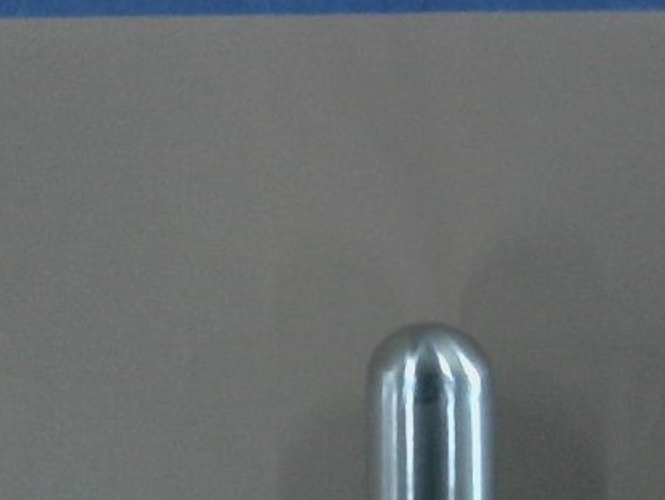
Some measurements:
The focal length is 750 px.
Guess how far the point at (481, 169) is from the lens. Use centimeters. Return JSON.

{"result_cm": 17.1}

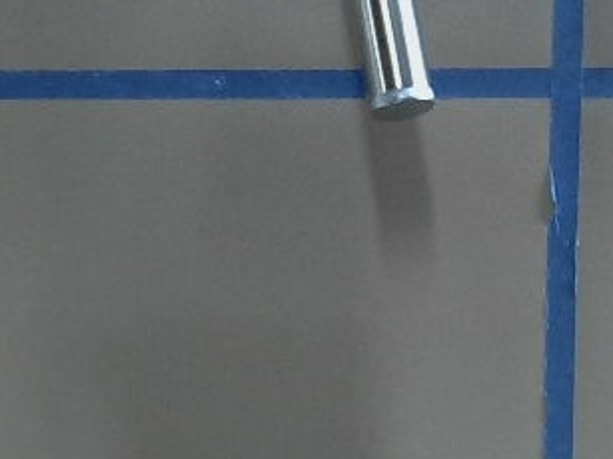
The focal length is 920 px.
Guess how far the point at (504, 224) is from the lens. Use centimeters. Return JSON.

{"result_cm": 31.1}

